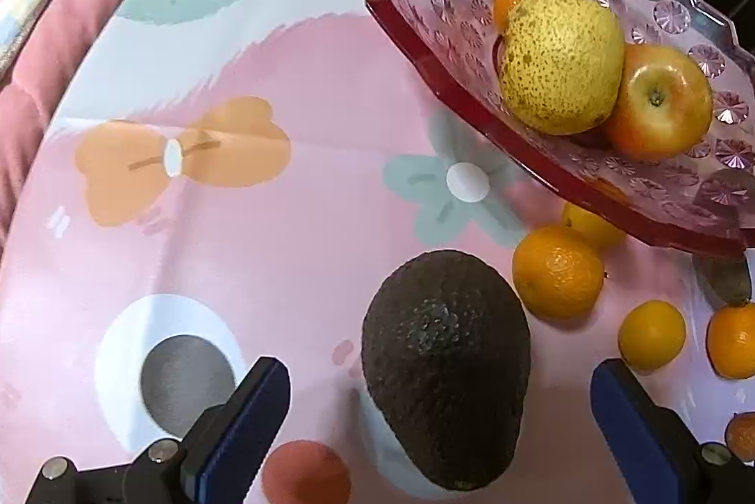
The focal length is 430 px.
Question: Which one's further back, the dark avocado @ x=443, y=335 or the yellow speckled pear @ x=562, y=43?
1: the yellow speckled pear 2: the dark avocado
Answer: 1

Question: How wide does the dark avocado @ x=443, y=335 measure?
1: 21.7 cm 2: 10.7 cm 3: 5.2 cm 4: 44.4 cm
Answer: 3

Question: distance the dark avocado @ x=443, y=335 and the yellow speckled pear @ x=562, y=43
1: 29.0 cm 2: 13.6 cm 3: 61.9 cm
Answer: 2

